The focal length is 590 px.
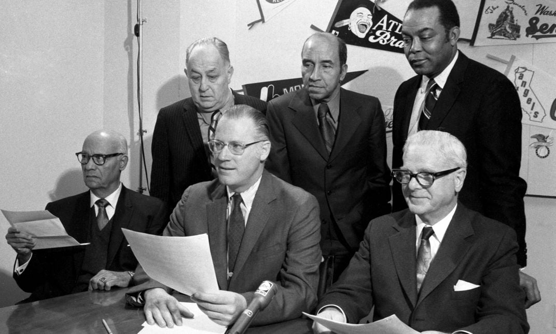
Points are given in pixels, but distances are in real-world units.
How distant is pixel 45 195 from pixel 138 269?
2.40m

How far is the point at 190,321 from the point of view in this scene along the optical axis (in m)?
2.05

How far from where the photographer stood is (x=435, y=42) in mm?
2752

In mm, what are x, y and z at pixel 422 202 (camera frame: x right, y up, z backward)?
(553, -136, -2266)

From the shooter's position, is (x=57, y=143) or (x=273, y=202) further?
(x=57, y=143)

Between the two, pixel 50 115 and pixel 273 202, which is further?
pixel 50 115

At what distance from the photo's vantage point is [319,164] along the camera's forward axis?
3.03 metres

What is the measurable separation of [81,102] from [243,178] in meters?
2.75

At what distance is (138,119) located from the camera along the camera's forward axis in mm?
4832

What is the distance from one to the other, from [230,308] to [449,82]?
1.54 meters

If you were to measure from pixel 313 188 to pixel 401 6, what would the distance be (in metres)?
1.49

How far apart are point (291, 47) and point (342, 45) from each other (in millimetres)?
1128

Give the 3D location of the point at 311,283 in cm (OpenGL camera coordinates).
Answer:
(13, -45, -230)

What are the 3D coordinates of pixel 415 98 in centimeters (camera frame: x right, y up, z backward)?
(69, 34, -297)

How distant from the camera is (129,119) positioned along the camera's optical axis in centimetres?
488

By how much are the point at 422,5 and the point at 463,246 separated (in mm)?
1198

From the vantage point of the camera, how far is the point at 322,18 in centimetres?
404

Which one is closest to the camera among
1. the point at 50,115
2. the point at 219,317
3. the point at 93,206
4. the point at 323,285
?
the point at 219,317

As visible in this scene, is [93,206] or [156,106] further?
[156,106]

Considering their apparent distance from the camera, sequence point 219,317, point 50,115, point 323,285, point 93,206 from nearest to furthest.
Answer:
1. point 219,317
2. point 323,285
3. point 93,206
4. point 50,115

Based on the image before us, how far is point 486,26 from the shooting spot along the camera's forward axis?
3572 millimetres

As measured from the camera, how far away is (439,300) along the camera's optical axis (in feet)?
7.08

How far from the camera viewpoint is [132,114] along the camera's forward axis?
192 inches
